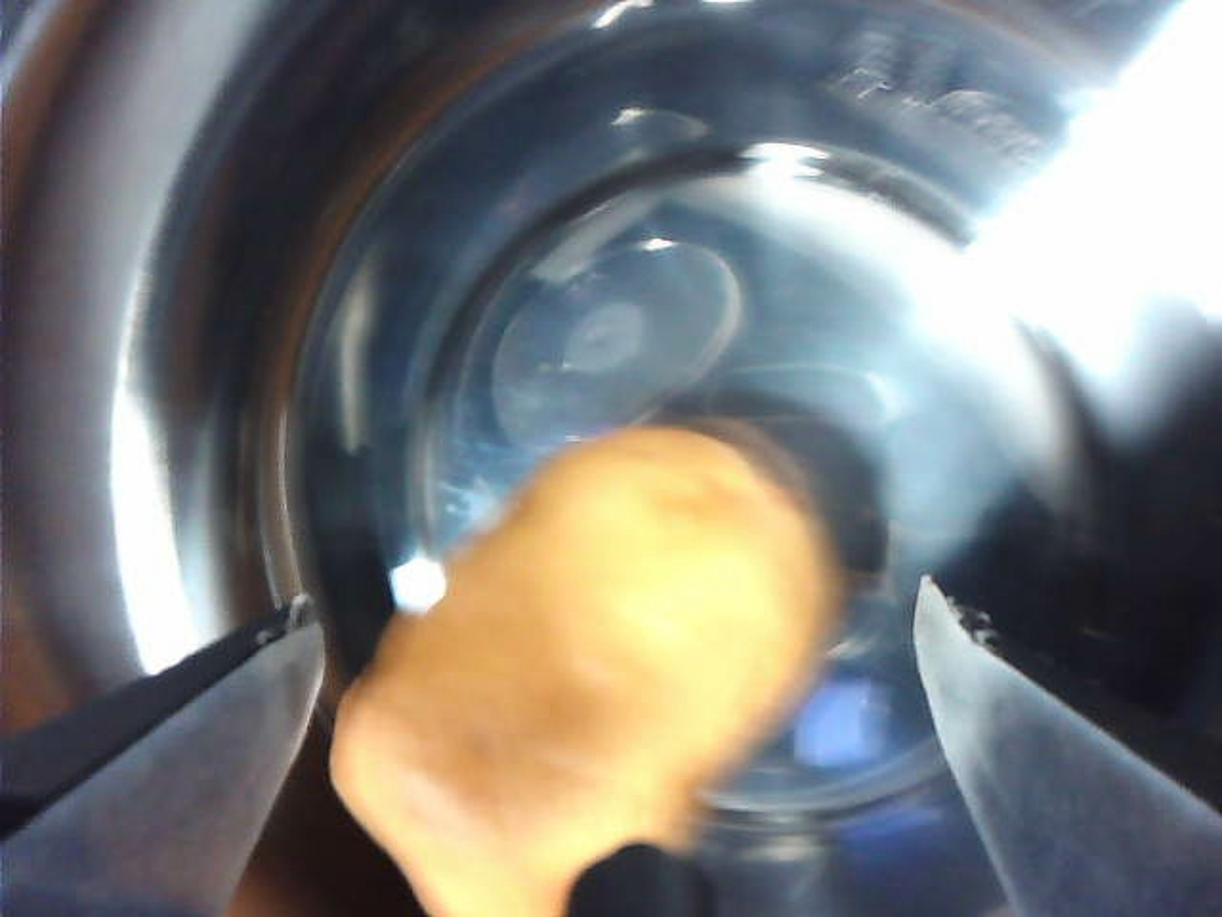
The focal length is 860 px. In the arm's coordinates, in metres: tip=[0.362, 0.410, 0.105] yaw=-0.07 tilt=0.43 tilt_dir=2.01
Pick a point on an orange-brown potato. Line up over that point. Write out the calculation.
Orange-brown potato: at (590, 650)
Going straight down, the gripper lands at: (625, 622)
Error right in the picture ≈ -0.002 m
Error up in the picture ≈ -0.001 m
Picture right, in the arm's axes = (cos(yaw), sin(yaw)) = (cos(-0.07), sin(-0.07)) = (0.998, -0.070)
Picture up, in the arm's axes = (-sin(yaw), cos(yaw)) = (0.070, 0.998)
Move = error right · picture right + error up · picture up = -0.002 · (0.998, -0.070) + (-0.001) · (0.070, 0.998) = (-0.002, -0.001) m
Target = tip + move = (0.362, 0.410) + (-0.002, -0.001) = (0.360, 0.409) m
Length of the move = √((-0.002)² + (-0.001)²) = 0.002 m
Lined up to begin with (within 0.02 m)? 0.002 < 0.02, so yes
